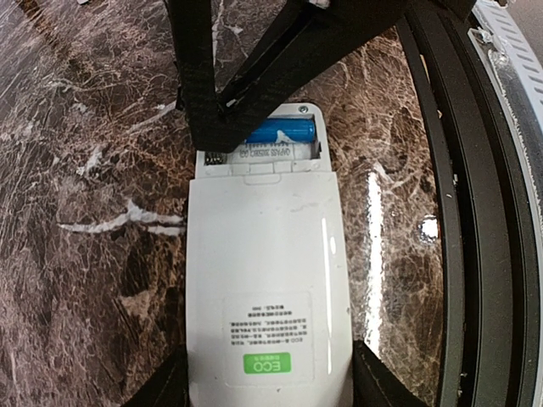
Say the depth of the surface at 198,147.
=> 99 mm
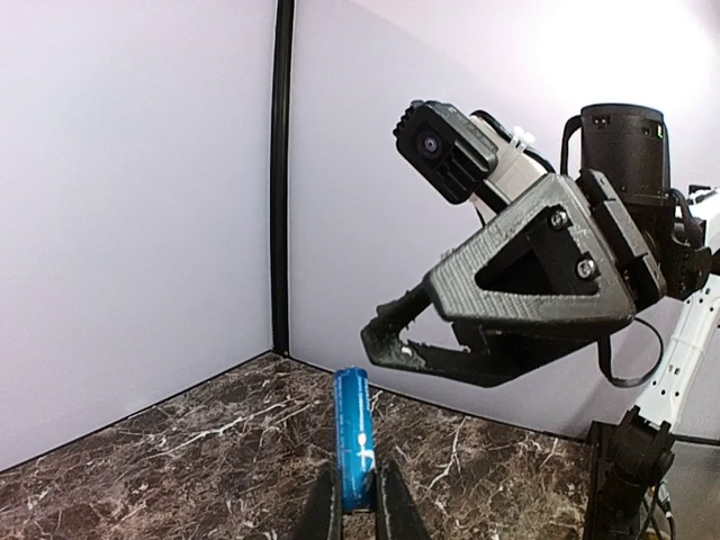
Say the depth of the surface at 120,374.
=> 589 mm
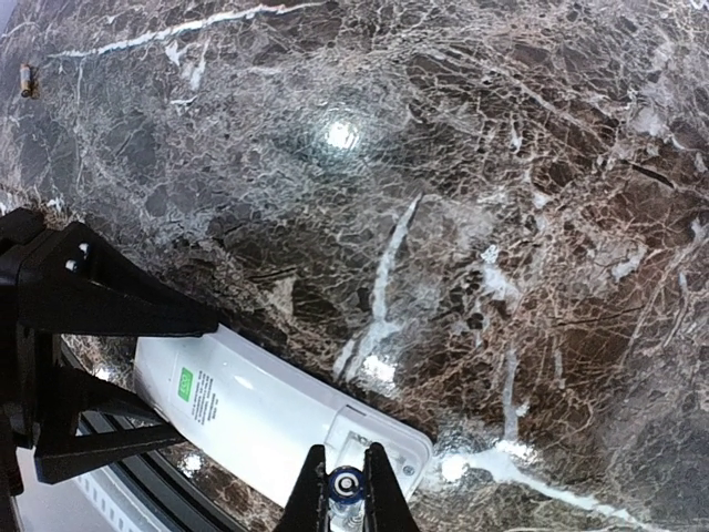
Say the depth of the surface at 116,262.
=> 138 mm
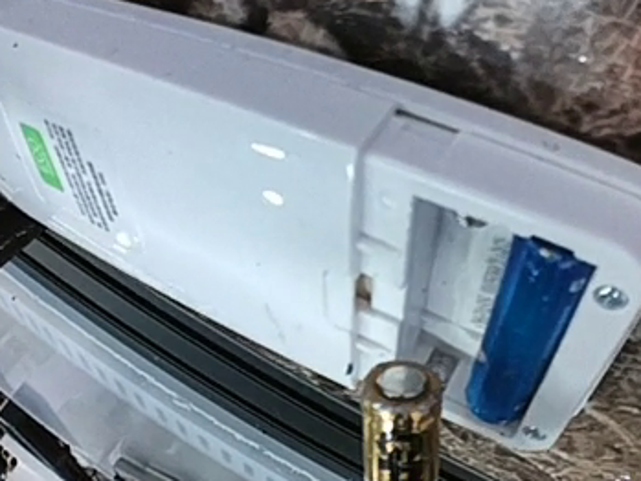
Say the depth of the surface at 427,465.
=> 77 mm
